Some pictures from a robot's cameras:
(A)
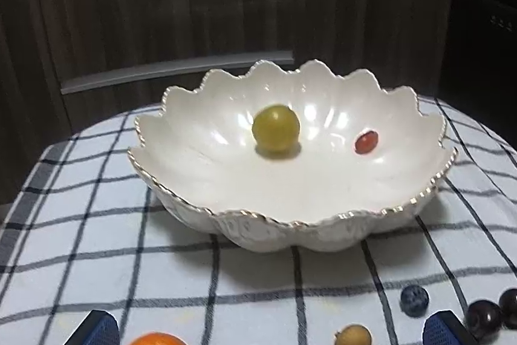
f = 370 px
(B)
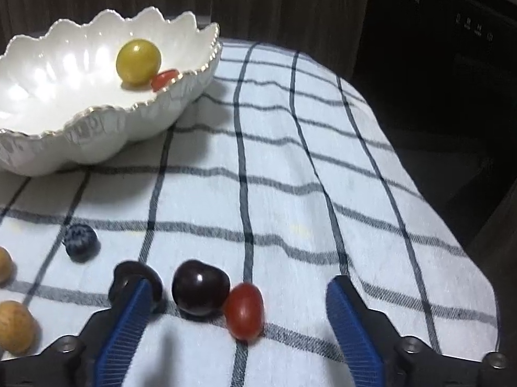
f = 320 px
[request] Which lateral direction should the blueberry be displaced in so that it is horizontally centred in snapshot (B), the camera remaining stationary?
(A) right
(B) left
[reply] (A) right
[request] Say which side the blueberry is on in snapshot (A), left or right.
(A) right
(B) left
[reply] (A) right
